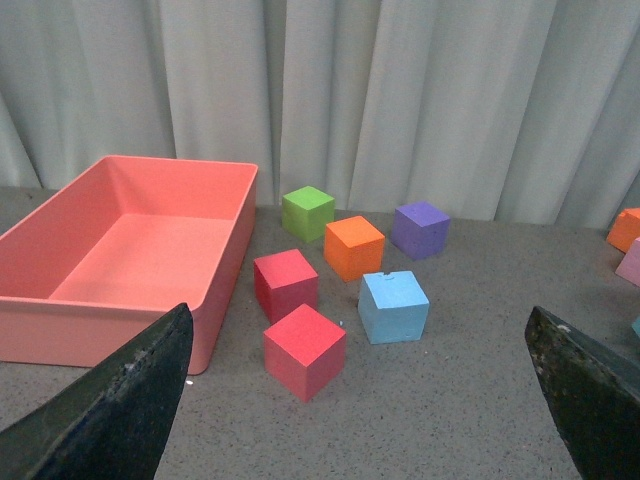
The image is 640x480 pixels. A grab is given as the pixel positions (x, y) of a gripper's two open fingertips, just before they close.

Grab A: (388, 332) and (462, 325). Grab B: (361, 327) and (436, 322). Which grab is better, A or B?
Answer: B

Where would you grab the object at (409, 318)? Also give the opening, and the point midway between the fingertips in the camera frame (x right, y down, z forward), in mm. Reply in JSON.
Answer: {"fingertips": [[354, 298], [429, 319]], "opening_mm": 90, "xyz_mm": [85, 74, 474]}

